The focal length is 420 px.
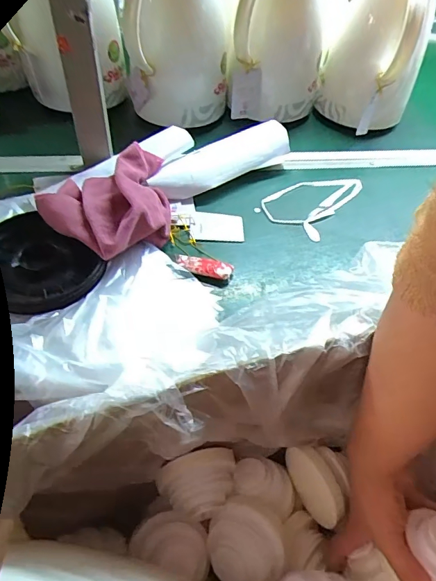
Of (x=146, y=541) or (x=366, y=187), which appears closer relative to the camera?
(x=146, y=541)

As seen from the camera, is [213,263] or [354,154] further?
[354,154]

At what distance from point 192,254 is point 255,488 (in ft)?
0.909

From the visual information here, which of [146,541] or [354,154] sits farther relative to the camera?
[354,154]

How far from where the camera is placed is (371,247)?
0.428 meters

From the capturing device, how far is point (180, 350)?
420 mm

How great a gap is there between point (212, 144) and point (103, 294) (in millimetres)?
304

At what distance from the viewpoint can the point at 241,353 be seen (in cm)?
32.7

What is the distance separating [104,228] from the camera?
461mm

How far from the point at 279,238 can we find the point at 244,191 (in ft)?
0.327

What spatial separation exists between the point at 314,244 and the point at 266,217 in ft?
0.253

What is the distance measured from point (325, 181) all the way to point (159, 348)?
0.389 meters

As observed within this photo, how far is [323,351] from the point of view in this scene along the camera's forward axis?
346 millimetres

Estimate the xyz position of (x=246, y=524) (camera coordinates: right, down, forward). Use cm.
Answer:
(2.9, 23.7, 42.1)

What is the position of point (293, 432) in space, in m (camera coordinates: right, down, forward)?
(0.082, 0.154, 0.451)

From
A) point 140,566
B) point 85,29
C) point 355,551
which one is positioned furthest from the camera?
point 85,29

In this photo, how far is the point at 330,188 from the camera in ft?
2.064

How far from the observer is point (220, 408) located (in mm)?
337

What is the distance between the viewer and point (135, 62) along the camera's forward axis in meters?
0.623

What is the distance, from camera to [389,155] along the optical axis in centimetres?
69.2

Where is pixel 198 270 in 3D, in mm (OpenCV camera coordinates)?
(-22, -23, 488)

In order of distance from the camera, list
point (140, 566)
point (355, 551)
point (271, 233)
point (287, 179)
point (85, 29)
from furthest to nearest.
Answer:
point (287, 179) > point (271, 233) > point (85, 29) > point (355, 551) > point (140, 566)

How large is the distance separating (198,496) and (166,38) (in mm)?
770
